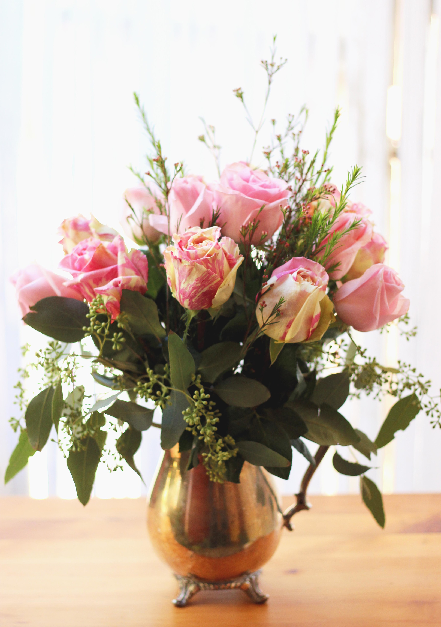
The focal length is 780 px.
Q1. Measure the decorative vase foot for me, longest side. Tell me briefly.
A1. 0.075 m.

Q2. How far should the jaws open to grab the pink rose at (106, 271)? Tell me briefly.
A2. My estimate is 0.065 m.

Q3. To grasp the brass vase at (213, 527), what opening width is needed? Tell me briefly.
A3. That'd be about 0.109 m.

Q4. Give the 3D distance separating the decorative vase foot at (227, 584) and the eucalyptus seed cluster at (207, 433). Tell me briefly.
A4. approx 0.181 m

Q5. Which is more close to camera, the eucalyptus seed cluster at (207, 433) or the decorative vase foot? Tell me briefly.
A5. The eucalyptus seed cluster.

